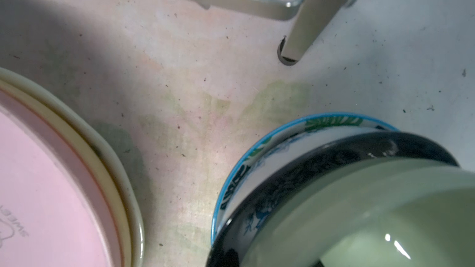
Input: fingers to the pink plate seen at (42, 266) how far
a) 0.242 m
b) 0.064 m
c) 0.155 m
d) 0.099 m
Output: c
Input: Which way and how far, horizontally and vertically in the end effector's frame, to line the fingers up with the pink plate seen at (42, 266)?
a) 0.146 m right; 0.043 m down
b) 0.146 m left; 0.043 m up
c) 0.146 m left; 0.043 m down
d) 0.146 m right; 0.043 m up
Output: c
